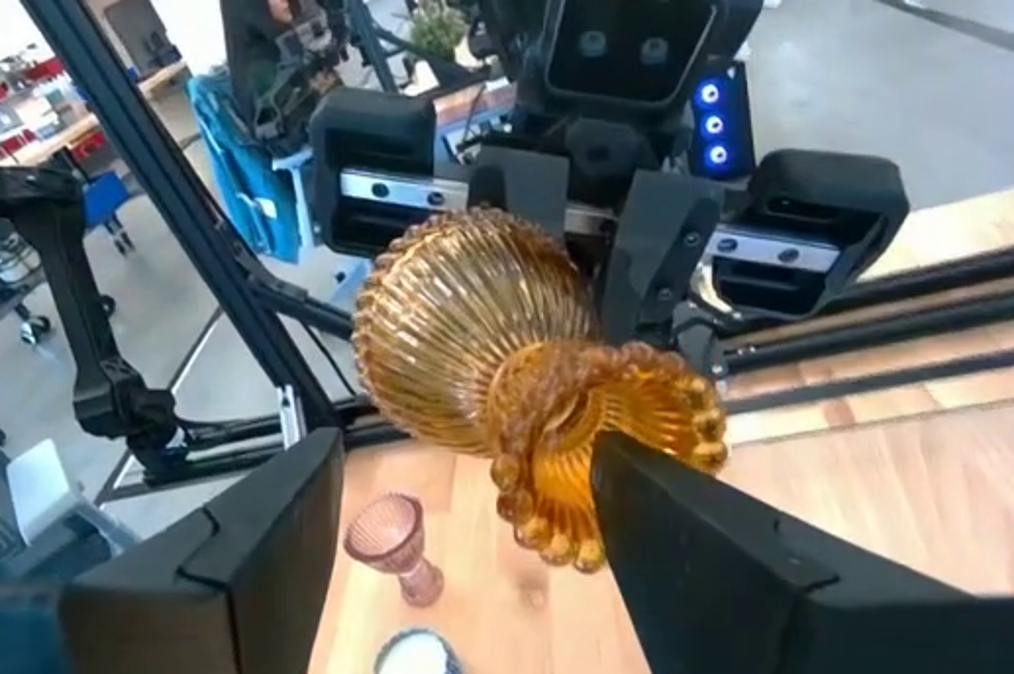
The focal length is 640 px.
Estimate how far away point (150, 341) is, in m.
3.469
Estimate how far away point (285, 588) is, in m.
0.075
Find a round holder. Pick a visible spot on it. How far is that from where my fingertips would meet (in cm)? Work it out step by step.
Where the fingertips would meet: pixel (476, 458), depth: about 10.9 cm
Round holder: pixel (414, 665), depth: about 45.8 cm
Forward = object depth - fingertip depth = 45.8 - 10.9 = 34.9 cm
Right of the fingertips: about -1.1 cm
Down from the fingertips: about 20.9 cm
Straight-line distance = sqrt(forward^2 + right^2 + down^2) = sqrt(34.9^2 + (-1.1)^2 + 20.9^2) = 40.7 cm
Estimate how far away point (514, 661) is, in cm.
46.6
